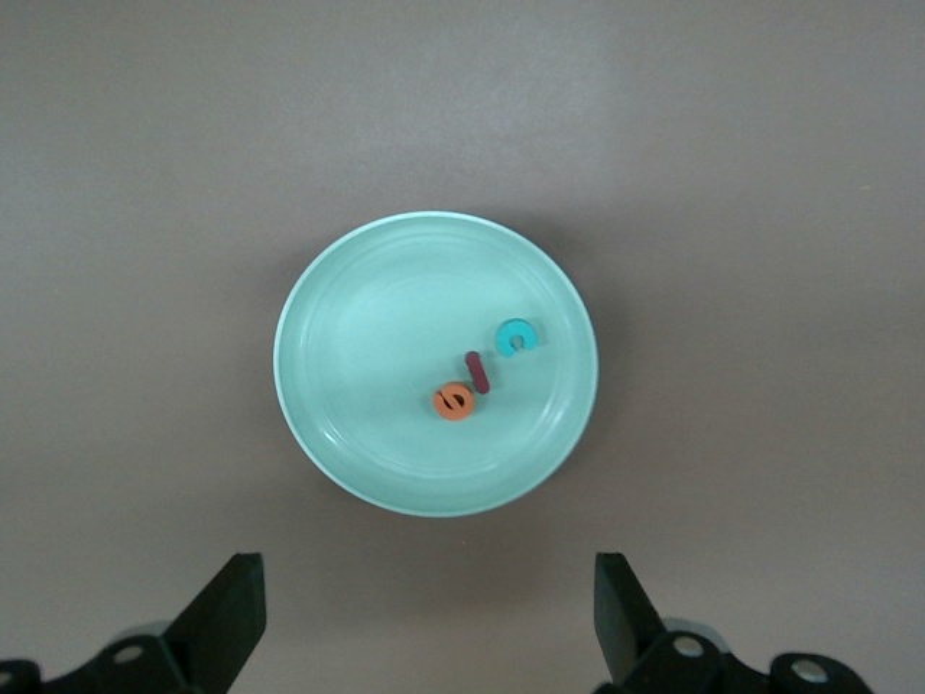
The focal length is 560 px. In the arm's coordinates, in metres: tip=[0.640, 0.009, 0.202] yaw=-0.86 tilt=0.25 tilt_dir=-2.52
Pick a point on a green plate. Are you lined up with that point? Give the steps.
Green plate: at (347, 311)
Spot straight below the gripper: (456, 347)
Offset right in the image ≈ -0.068 m
Offset up in the image ≈ 0.024 m
Image right, in the arm's axes = (cos(yaw), sin(yaw)) = (cos(-0.86), sin(-0.86)) = (0.652, -0.758)
Image up, in the arm's axes = (-sin(yaw), cos(yaw)) = (0.758, 0.652)
Move = offset right * image right + offset up * image up = -0.068 * (0.652, -0.758) + 0.024 * (0.758, 0.652) = (-0.026, 0.067) m
Target = tip + move = (0.640, 0.009) + (-0.026, 0.067) = (0.614, 0.076) m
Length of the move = sqrt((-0.026)^2 + 0.067^2) = 0.072 m
Lined up (within 0.02 m)? 0.072 >= 0.02, so no
